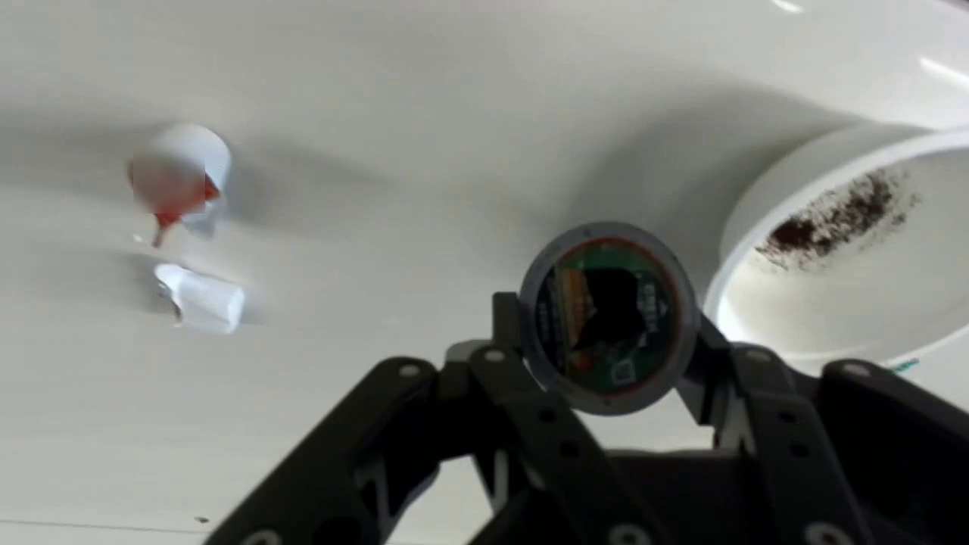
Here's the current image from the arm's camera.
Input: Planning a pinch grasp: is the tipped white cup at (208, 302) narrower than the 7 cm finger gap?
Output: yep
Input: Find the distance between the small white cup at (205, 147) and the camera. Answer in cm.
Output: 23.0 cm
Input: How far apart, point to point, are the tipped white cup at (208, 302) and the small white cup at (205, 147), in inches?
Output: 3.6 in
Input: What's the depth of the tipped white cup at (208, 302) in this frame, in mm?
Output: 285 mm
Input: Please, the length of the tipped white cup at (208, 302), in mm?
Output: 42 mm
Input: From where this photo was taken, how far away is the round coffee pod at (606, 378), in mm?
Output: 145 mm
